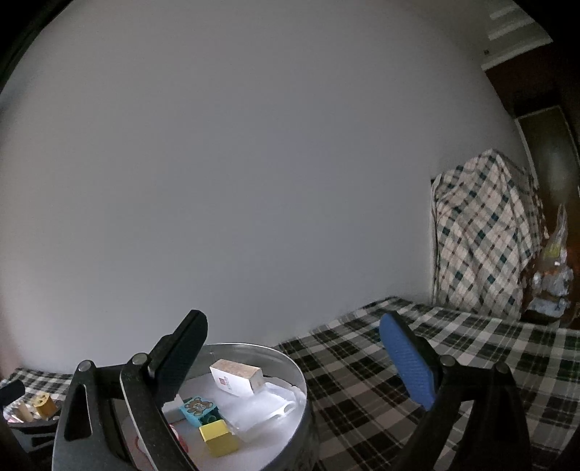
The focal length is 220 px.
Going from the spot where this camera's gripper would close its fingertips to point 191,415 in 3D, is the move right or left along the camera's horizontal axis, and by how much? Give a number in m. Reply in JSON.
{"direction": "left", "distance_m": 0.110}

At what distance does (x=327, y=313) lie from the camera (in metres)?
0.458

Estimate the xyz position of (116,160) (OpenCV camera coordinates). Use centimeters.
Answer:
(-34.8, -17.7, 31.2)

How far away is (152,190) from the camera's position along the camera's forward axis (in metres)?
0.343

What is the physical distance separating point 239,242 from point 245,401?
269 mm

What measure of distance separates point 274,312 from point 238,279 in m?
0.094

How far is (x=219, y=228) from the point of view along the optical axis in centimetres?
38.7

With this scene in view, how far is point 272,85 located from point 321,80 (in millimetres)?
140

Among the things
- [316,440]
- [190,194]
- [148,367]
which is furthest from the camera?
[190,194]

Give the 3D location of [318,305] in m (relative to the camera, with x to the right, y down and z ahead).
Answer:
(0.054, 0.115, 0.451)

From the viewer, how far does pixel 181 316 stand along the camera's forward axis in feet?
1.192

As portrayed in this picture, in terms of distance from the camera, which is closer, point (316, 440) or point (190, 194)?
point (316, 440)

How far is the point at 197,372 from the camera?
0.291 meters

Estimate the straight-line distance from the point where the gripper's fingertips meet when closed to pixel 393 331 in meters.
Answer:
0.060

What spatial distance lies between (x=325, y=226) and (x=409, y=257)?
0.267m

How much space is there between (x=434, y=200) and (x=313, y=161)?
1.329 feet

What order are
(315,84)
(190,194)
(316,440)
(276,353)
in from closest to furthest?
(316,440)
(276,353)
(190,194)
(315,84)

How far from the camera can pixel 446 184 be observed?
1.812 feet

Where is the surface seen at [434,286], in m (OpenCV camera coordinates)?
(0.425, 0.108, 0.563)

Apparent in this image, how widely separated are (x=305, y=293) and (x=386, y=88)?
66.5 cm

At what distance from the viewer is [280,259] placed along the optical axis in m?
0.424

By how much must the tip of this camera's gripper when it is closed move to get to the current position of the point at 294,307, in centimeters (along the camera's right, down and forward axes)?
(0.3, 7.8, 30.4)

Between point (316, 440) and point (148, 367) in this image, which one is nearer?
point (148, 367)

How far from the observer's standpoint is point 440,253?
548 mm

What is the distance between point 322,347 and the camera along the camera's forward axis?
0.367 meters

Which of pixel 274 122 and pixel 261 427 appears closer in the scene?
pixel 261 427

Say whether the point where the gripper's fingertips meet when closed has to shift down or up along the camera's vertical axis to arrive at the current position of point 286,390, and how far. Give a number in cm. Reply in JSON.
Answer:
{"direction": "down", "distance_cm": 12.4}
